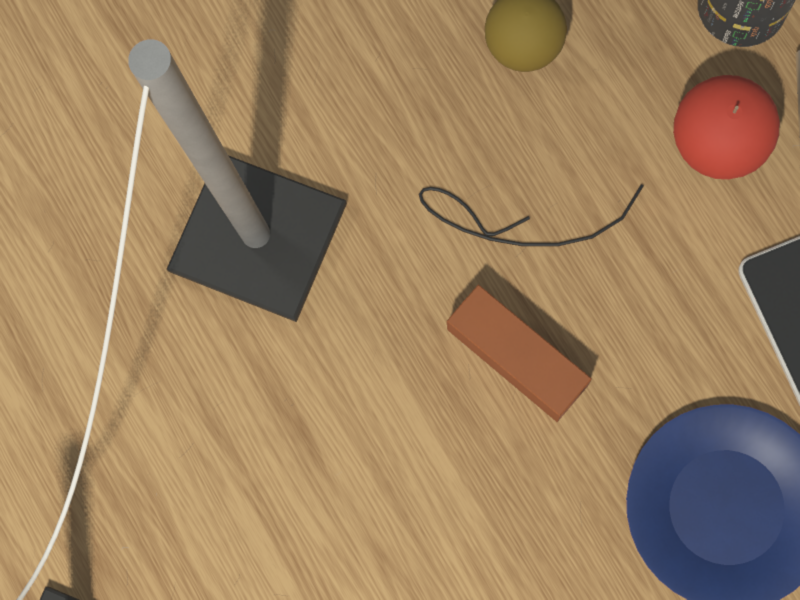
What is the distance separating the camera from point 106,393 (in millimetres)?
1169

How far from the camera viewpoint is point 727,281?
116.1 centimetres

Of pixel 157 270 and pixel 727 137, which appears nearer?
pixel 727 137

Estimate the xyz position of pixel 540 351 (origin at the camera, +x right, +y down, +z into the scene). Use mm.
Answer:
(108, 40, 1116)

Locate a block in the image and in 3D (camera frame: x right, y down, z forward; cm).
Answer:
[518, 353], at (9.1, 4.1, 111.7)

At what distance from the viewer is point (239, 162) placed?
118.7 centimetres

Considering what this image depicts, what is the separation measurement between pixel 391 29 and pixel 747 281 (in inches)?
14.19

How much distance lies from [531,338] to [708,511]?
0.192 metres

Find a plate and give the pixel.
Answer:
[719, 505]

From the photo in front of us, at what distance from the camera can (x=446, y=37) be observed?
1.215m

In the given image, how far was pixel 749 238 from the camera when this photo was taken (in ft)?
3.830

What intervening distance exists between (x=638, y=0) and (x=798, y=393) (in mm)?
351

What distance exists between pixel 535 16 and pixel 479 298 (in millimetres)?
228

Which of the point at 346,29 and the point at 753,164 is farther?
the point at 346,29

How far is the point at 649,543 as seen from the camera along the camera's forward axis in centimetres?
111.0

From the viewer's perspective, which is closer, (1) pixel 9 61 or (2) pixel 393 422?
(2) pixel 393 422

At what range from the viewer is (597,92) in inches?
47.19

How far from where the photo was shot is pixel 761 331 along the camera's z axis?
1.152 meters

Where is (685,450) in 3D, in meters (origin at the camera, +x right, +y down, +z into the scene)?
(0.222, 0.117, 1.127)
